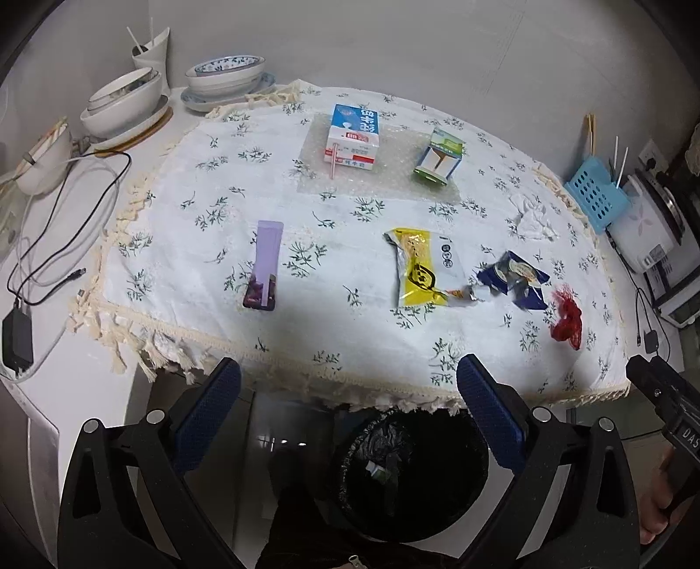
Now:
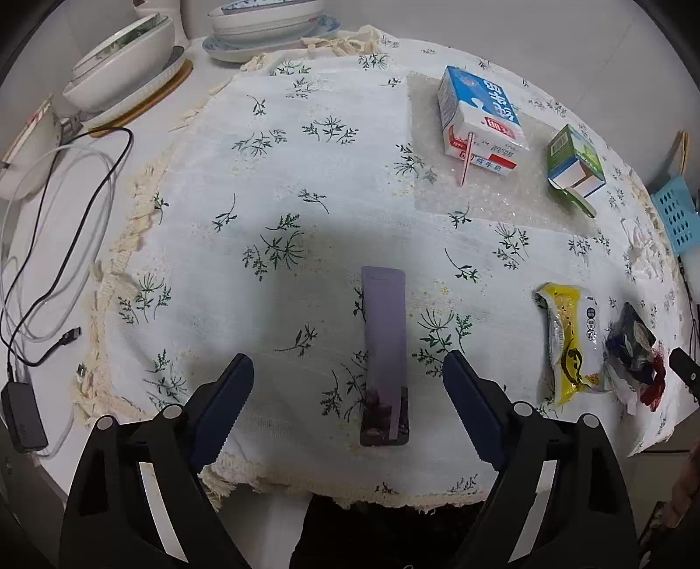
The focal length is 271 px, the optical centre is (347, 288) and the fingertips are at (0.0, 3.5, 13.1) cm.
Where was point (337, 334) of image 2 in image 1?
[239, 252]
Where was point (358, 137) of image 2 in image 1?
[270, 157]
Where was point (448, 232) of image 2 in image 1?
[317, 203]
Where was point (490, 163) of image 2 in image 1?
[355, 162]
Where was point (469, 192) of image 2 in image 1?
[338, 181]
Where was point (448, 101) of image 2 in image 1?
[329, 128]
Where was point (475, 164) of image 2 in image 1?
[345, 164]
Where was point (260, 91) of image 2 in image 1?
[215, 132]
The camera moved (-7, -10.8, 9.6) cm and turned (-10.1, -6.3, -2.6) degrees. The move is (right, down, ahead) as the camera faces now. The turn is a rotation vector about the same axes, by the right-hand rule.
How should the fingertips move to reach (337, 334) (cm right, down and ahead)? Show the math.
Match in image 1: (239, 252)
Lens distortion: small
With the camera's turn undone = (239, 252) rotated by (10.1, 6.3, 2.6) degrees = (271, 200)
Shift in y = 200 - 334 = -134 px
Pixels from centre = 200 - 288 = -88 px
Depth = (focal length * move down - pixels from centre * move ahead) / shift = (271 * (-10.8) - (-88) * 9.6) / (-134) = (-2926.8 - (-844.8)) / (-134) = -2082 / (-134) = 15.5 cm
Right of the camera = (x - centre x) * depth / focal length = (337 - 347) * 15.5 / 271 = -0.6 cm
Down from the camera = (y - centre y) * depth / focal length = (334 - 288) * 15.5 / 271 = 2.6 cm
Offset = (right, down, depth) - fingertips = (-0.6, 2.6, 15.5) - (0.0, 3.5, 13.1) = (-0.6, -0.9, 2.4) cm
Would the fingertips close on that exact spot? no
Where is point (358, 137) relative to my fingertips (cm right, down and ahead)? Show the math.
Match in image 1: (270, 157)
Lens distortion: too large to triangulate
Depth by eye: about 20.0 cm
Right of the camera: about 0.9 cm
Down from the camera: about -12.6 cm
Offset = (right, down, depth) - fingertips = (0.9, -12.6, 20.0) - (0.0, 3.5, 13.1) = (0.9, -16.1, 6.9) cm
Would the fingertips close on that exact spot? no
